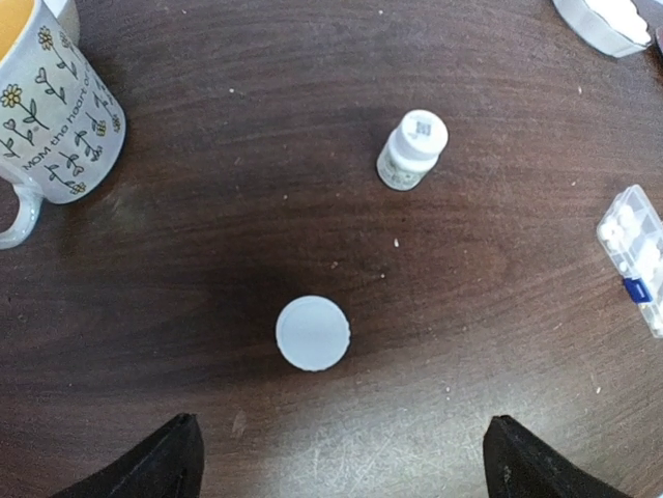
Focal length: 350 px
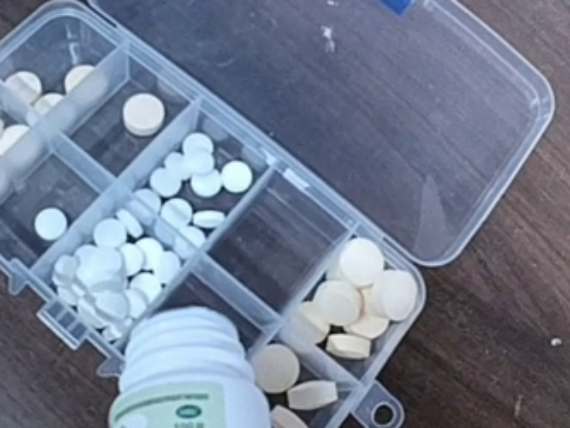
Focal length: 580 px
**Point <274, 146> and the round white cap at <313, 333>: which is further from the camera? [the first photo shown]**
Point <274, 146>

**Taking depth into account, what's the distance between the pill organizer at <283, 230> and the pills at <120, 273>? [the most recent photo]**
44mm

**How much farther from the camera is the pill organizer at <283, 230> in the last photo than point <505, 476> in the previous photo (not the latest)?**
78mm

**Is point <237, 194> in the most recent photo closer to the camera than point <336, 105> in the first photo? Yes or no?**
Yes

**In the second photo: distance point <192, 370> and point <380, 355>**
61mm

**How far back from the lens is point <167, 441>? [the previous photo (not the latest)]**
76mm

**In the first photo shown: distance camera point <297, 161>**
210mm

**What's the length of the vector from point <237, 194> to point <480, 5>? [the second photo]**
124mm

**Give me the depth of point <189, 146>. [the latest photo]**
152mm

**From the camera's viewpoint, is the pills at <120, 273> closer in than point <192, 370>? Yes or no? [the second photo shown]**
No

